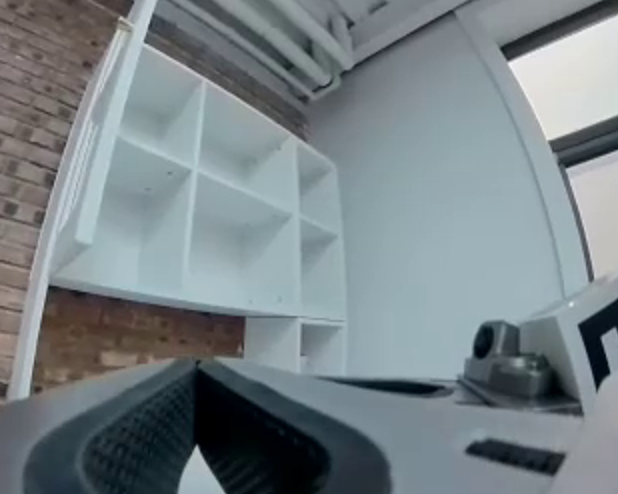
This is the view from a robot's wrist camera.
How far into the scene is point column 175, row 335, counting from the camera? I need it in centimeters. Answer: 92.0 centimeters
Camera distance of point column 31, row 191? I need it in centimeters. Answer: 57.6 centimeters
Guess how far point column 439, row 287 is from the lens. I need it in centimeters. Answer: 136.1 centimeters
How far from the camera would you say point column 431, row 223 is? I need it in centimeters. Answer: 144.2 centimeters
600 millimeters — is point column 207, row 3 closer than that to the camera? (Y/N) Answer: N
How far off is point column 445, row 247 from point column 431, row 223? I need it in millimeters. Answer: 129 millimeters
